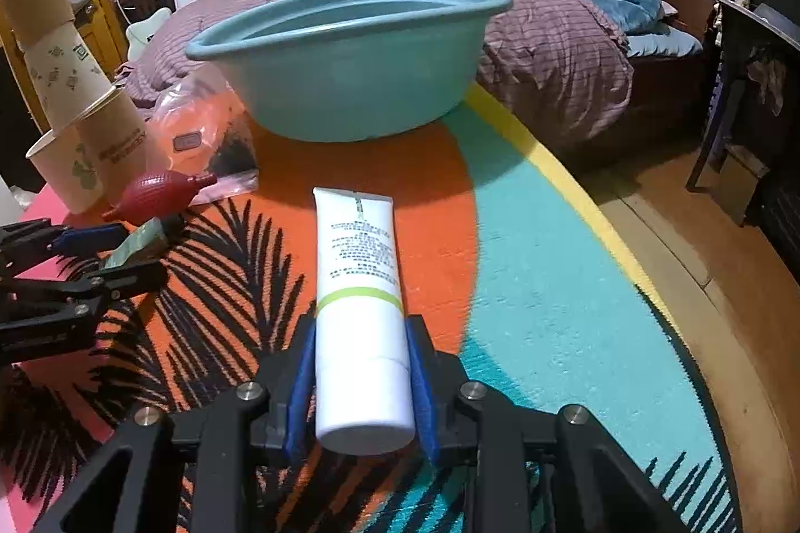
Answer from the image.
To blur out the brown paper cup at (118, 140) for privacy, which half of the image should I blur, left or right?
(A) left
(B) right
A
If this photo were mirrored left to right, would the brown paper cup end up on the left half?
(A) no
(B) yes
A
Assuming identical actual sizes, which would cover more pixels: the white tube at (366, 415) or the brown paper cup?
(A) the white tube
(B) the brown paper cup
A
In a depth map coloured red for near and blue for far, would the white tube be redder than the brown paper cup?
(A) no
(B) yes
B
